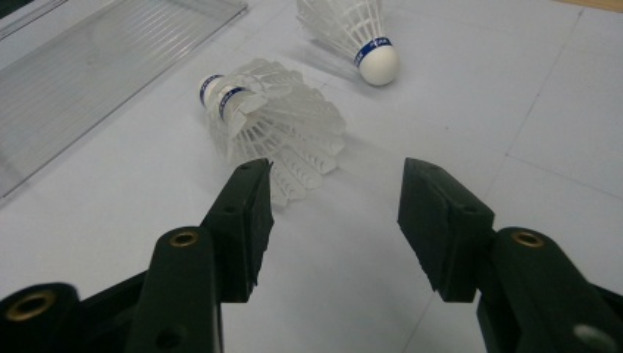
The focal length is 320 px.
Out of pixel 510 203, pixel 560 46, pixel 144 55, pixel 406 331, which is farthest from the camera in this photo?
pixel 144 55

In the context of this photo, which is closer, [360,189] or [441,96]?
[360,189]

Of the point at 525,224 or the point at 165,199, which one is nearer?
the point at 525,224

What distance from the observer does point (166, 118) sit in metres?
0.227

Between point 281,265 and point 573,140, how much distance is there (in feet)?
0.554

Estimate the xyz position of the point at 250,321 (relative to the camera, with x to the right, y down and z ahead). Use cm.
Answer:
(-2.7, 6.6, 14.5)

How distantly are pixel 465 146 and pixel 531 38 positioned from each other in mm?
108

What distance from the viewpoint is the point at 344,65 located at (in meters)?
0.230

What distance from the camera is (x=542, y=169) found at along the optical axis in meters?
0.164

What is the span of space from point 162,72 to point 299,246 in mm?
191

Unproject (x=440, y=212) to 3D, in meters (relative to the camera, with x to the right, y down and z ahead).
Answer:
(0.032, 0.009, 0.078)

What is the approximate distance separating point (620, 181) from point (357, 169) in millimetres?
127

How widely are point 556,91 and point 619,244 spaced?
0.096 m

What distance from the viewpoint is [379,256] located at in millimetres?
152

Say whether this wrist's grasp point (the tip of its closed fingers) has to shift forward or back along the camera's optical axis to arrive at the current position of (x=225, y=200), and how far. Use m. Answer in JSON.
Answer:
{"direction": "back", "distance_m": 0.032}

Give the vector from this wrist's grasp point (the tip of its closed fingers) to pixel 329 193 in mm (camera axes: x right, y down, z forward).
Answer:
(1, 3, 62)

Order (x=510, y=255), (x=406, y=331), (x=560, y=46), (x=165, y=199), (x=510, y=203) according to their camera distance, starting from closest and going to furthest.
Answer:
(x=510, y=255), (x=406, y=331), (x=510, y=203), (x=165, y=199), (x=560, y=46)

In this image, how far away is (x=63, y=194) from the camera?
203mm

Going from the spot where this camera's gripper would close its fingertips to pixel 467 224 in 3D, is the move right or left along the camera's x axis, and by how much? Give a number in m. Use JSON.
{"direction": "right", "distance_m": 0.026}

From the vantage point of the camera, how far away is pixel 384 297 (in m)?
0.142

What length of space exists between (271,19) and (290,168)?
0.161 m

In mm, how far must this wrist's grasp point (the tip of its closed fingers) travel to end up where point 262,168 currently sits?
29

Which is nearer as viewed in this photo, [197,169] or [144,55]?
[197,169]

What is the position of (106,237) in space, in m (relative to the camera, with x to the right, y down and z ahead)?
(-0.116, 0.035, 0.181)

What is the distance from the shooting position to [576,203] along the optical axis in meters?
0.152

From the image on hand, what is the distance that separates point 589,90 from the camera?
0.187 meters

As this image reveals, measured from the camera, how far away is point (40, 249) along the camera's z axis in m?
0.183
